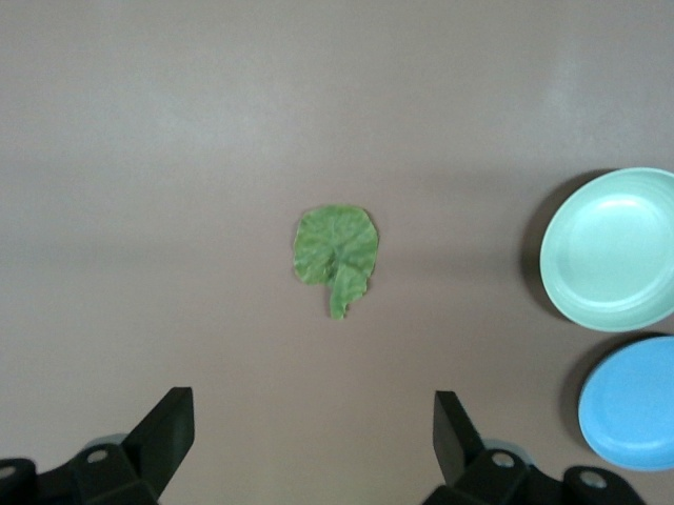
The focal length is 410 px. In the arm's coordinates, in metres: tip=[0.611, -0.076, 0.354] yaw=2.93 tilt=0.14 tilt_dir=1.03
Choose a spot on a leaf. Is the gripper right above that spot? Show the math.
Leaf: at (335, 241)
Going straight down, the gripper lands at: (344, 245)
Offset right in the picture ≈ -0.011 m
Offset up in the picture ≈ 0.006 m
Picture right, in the arm's axes = (cos(yaw), sin(yaw)) = (cos(2.93), sin(2.93)) = (-0.978, 0.210)
Picture up, in the arm's axes = (-sin(yaw), cos(yaw)) = (-0.210, -0.978)
Move = offset right * picture right + offset up * picture up = -0.011 * (-0.978, 0.210) + 0.006 * (-0.210, -0.978) = (0.009, -0.008) m
Target = tip + move = (0.611, -0.076) + (0.009, -0.008) = (0.620, -0.084) m
Length of the move = sqrt(0.009^2 + (-0.008)^2) = 0.012 m
Lined up (within 0.02 m)? 0.012 < 0.02, so yes
